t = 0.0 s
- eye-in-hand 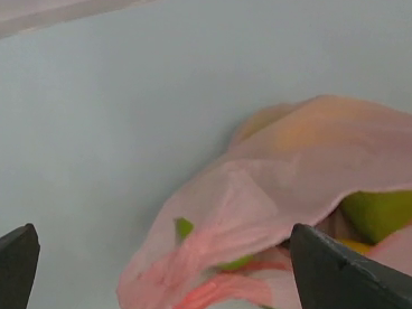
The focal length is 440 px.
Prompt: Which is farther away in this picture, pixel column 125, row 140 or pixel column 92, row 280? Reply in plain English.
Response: Seen from the camera, of pixel column 125, row 140 and pixel column 92, row 280 the further one is pixel column 125, row 140.

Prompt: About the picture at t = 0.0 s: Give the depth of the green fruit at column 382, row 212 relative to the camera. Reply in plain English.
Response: Seen from the camera, the green fruit at column 382, row 212 lies at a depth of 41.7 cm.

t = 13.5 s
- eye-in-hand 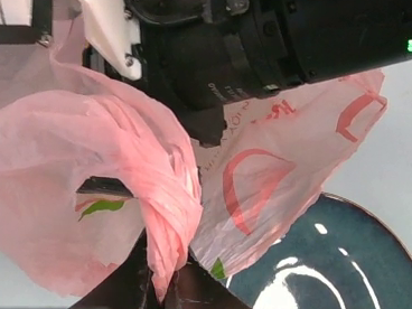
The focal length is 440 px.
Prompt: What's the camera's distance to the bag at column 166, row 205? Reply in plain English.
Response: By my estimate, the bag at column 166, row 205 is 11.5 cm from the camera.

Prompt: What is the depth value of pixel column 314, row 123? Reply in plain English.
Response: Pixel column 314, row 123 appears at a camera distance of 29.0 cm.

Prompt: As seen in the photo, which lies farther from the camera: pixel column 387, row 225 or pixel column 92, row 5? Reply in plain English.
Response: Measured from the camera, the farther of pixel column 387, row 225 and pixel column 92, row 5 is pixel column 387, row 225.

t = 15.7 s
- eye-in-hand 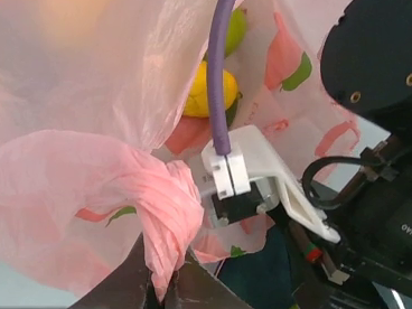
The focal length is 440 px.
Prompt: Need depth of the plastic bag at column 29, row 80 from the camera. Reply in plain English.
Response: The plastic bag at column 29, row 80 sits 34.7 cm from the camera.

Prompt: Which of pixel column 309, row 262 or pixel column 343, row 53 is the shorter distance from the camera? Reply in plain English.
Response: Of pixel column 309, row 262 and pixel column 343, row 53, the one in front from the camera's view is pixel column 343, row 53.

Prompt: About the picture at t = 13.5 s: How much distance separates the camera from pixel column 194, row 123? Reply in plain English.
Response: The estimated depth of pixel column 194, row 123 from the camera is 20.6 cm.

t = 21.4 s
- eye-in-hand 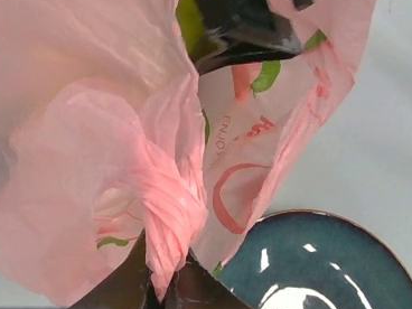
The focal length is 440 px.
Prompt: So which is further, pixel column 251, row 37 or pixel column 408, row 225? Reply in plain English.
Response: Seen from the camera, of pixel column 251, row 37 and pixel column 408, row 225 the further one is pixel column 408, row 225.

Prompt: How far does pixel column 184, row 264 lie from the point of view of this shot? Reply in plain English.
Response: In camera coordinates, pixel column 184, row 264 has a depth of 10.8 cm.

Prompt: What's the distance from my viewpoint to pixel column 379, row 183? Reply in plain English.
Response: The distance between the lens and pixel column 379, row 183 is 43.1 cm.

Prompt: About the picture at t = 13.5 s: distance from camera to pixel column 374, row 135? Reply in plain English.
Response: In camera coordinates, pixel column 374, row 135 has a depth of 42.5 cm.

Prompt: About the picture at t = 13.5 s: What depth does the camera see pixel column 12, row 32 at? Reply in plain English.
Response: Pixel column 12, row 32 appears at a camera distance of 13.7 cm.

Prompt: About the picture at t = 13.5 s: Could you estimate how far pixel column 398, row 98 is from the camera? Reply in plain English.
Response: The camera sees pixel column 398, row 98 at a depth of 44.6 cm.

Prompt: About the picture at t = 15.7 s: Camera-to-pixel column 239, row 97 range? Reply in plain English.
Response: Seen from the camera, pixel column 239, row 97 lies at a depth of 37.5 cm.

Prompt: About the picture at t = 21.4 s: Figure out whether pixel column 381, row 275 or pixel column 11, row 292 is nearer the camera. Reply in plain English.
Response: Between pixel column 11, row 292 and pixel column 381, row 275, the one that comes first in depth is pixel column 11, row 292.

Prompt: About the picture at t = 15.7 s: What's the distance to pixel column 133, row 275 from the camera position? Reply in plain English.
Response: Along the camera's viewing axis, pixel column 133, row 275 is 10.0 cm out.

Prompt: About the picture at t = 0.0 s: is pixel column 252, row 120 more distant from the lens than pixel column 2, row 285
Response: Yes

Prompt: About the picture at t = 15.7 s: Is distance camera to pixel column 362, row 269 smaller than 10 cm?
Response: No

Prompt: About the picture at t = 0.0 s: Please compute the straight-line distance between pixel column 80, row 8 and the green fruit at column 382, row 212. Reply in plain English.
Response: Measured in 3D, the distance from pixel column 80, row 8 to the green fruit at column 382, row 212 is 40.4 cm.

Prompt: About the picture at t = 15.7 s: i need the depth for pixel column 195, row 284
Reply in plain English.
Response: The z-distance from the camera to pixel column 195, row 284 is 9.5 cm.

